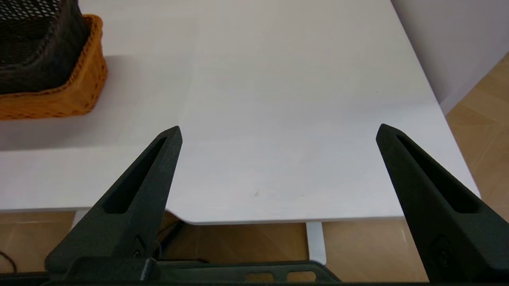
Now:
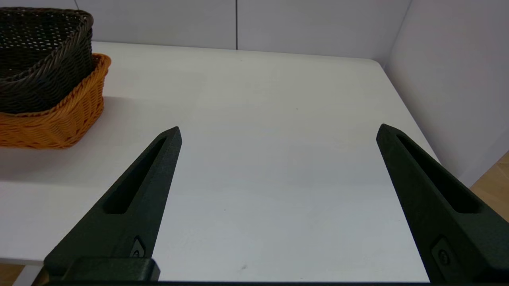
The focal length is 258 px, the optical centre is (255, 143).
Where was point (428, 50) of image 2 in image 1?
out of view
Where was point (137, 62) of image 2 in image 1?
[123, 13]
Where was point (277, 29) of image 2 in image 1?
out of view
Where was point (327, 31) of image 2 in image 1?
out of view
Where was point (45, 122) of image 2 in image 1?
[66, 96]
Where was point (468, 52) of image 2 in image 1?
out of view
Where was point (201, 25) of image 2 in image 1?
out of view
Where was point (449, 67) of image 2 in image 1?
out of view
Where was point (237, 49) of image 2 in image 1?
out of view
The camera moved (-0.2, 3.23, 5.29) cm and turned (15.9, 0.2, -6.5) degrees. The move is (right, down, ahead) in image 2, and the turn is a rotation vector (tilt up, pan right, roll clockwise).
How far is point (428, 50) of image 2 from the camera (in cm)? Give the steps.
In image 1: out of view, so can't triangulate
Depth by eye ≈ 51.1 cm
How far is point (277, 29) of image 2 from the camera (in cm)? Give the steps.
In image 1: out of view, so can't triangulate
Depth by eye ≈ 66.4 cm
